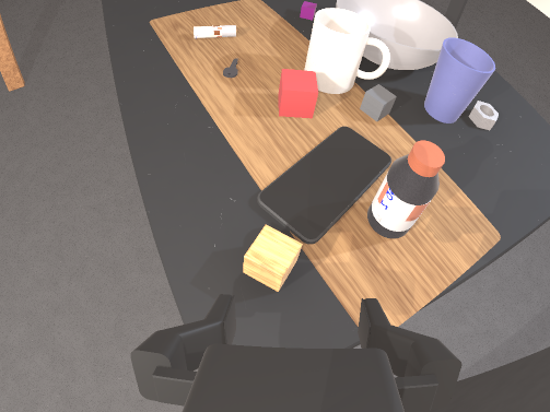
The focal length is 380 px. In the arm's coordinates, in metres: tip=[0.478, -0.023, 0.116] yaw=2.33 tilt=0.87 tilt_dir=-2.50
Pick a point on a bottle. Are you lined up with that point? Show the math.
Bottle: pixel (406, 190)
Where the gripper would land, going straight down: (271, 364)
Offset right in the image ≈ 0.101 m
Offset up in the image ≈ 0.134 m
Image right, in the arm's axes = (cos(yaw), sin(yaw)) = (cos(2.33), sin(2.33)) = (-0.688, 0.725)
Image up, in the arm's axes = (-sin(yaw), cos(yaw)) = (-0.725, -0.688)
Move = offset right · image right + offset up · image up = 0.101 · (-0.688, 0.725) + 0.134 · (-0.725, -0.688) = (-0.167, -0.019) m
Target = tip + move = (0.478, -0.023) + (-0.167, -0.019) = (0.311, -0.042) m
Length of the move = √((-0.167)² + (-0.019)²) = 0.168 m
Lined up (within 0.02 m)? 0.168 ≥ 0.02, so no
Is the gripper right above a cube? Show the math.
Cube: pixel (271, 257)
Where the gripper would land, going straight down: (271, 364)
Offset right in the image ≈ -0.006 m
Offset up in the image ≈ 0.082 m
Image right, in the arm's axes = (cos(yaw), sin(yaw)) = (cos(2.33), sin(2.33)) = (-0.688, 0.725)
Image up, in the arm's axes = (-sin(yaw), cos(yaw)) = (-0.725, -0.688)
Move = offset right · image right + offset up · image up = -0.006 · (-0.688, 0.725) + 0.082 · (-0.725, -0.688) = (-0.055, -0.061) m
Target = tip + move = (0.478, -0.023) + (-0.055, -0.061) = (0.423, -0.084) m
Length of the move = √((-0.055)² + (-0.061)²) = 0.082 m
Lined up (within 0.02 m)? 0.082 ≥ 0.02, so no
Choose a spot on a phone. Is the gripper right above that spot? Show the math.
Phone: pixel (324, 184)
Where the gripper would land, going straight down: (271, 364)
Offset right in the image ≈ 0.043 m
Offset up in the image ≈ 0.182 m
Image right, in the arm's axes = (cos(yaw), sin(yaw)) = (cos(2.33), sin(2.33)) = (-0.688, 0.725)
Image up, in the arm's axes = (-sin(yaw), cos(yaw)) = (-0.725, -0.688)
Move = offset right · image right + offset up · image up = 0.043 · (-0.688, 0.725) + 0.182 · (-0.725, -0.688) = (-0.162, -0.094) m
Target = tip + move = (0.478, -0.023) + (-0.162, -0.094) = (0.316, -0.117) m
Length of the move = √((-0.162)² + (-0.094)²) = 0.187 m
Lined up (within 0.02 m)? 0.187 ≥ 0.02, so no
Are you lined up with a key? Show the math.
Key: pixel (231, 70)
Where the gripper would land, going straight down: (271, 364)
Offset right in the image ≈ -0.079 m
Offset up in the image ≈ 0.363 m
Image right, in the arm's axes = (cos(yaw), sin(yaw)) = (cos(2.33), sin(2.33)) = (-0.688, 0.725)
Image up, in the arm's axes = (-sin(yaw), cos(yaw)) = (-0.725, -0.688)
Move = offset right · image right + offset up · image up = -0.079 · (-0.688, 0.725) + 0.363 · (-0.725, -0.688) = (-0.209, -0.307) m
Target = tip + move = (0.478, -0.023) + (-0.209, -0.307) = (0.269, -0.330) m
Length of the move = √((-0.209)² + (-0.307)²) = 0.371 m
Lined up (within 0.02 m)? 0.371 ≥ 0.02, so no
